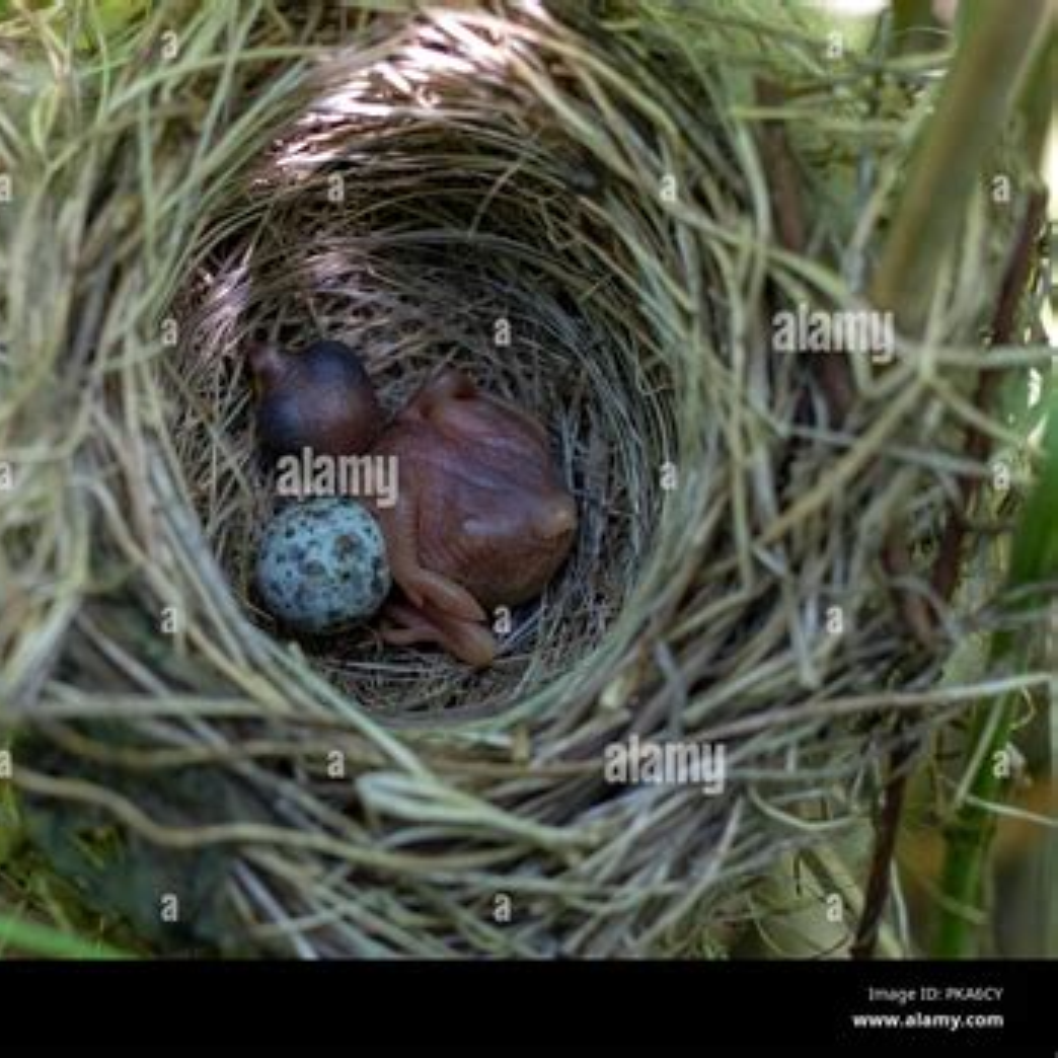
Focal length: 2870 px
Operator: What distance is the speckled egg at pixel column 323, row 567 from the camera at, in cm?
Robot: About 30.2cm
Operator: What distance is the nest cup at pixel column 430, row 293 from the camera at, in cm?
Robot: About 32.1cm
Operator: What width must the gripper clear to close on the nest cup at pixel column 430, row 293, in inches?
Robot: About 2.1in
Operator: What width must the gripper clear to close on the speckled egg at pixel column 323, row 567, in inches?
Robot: About 0.6in
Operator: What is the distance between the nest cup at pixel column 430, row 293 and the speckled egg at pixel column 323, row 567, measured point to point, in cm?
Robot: About 3.8cm
